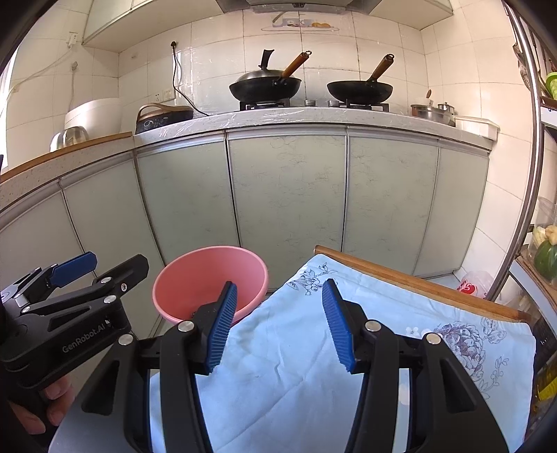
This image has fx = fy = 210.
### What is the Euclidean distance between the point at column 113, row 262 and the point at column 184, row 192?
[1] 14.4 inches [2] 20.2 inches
[1]

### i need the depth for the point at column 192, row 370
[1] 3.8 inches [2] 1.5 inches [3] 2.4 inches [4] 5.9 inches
[3]

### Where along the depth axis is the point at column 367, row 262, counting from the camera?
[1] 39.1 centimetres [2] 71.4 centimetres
[1]

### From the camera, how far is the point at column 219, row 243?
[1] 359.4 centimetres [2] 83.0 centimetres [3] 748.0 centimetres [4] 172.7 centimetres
[2]

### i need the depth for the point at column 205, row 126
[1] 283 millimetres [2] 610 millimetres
[2]

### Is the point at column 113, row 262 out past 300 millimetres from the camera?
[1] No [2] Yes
[2]

